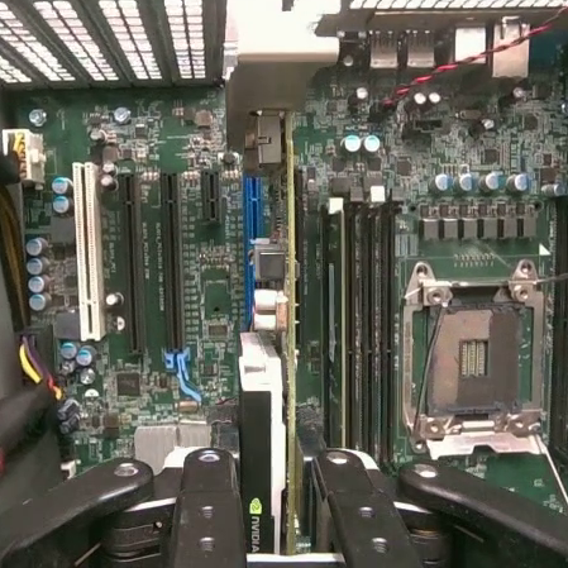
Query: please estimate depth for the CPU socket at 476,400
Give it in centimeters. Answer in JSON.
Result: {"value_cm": 26.5}
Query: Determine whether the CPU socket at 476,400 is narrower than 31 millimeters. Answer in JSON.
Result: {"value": false}
